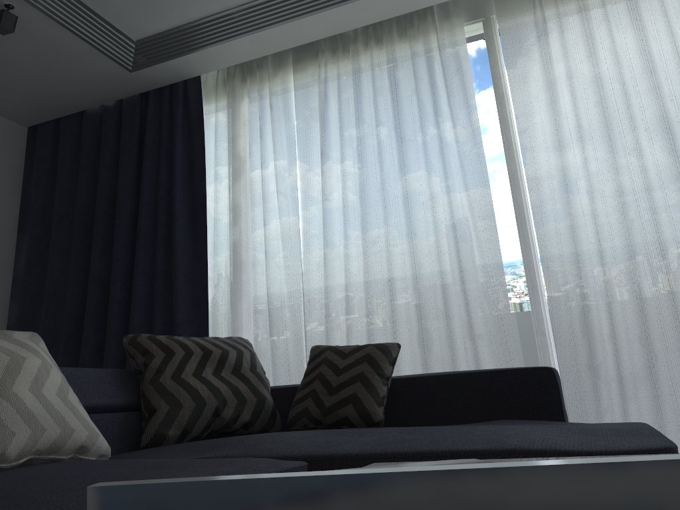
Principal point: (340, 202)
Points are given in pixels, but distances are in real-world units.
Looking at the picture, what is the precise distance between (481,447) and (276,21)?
272 centimetres

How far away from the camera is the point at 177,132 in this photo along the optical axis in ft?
12.7

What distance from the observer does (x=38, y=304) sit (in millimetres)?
3989

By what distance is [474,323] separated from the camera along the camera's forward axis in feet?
9.45

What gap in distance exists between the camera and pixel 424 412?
2257mm

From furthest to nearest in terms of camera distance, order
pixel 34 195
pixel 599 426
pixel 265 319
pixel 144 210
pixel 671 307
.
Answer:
pixel 34 195 > pixel 144 210 > pixel 265 319 > pixel 671 307 > pixel 599 426

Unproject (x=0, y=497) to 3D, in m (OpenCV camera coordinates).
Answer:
(-0.56, 0.49, 0.97)

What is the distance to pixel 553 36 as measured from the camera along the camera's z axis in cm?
315

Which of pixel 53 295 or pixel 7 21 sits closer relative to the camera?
pixel 7 21

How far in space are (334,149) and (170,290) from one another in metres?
1.34

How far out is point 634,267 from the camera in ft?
8.63

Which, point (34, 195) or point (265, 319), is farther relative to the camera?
point (34, 195)

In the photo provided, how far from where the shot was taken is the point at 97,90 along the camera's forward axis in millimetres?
4020

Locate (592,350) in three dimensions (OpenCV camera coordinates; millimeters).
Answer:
(1117, 654, 2600)

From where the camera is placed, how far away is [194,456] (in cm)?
175

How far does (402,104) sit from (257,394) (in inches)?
71.8

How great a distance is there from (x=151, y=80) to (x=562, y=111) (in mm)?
2606

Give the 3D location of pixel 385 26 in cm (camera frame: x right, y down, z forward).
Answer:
(28, -107, 358)

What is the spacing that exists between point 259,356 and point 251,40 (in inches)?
74.2

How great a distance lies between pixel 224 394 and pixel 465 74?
213 cm

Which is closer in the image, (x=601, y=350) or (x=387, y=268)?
(x=601, y=350)

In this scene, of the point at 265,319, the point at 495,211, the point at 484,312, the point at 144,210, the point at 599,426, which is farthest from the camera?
the point at 144,210

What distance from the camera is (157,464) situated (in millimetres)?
1333
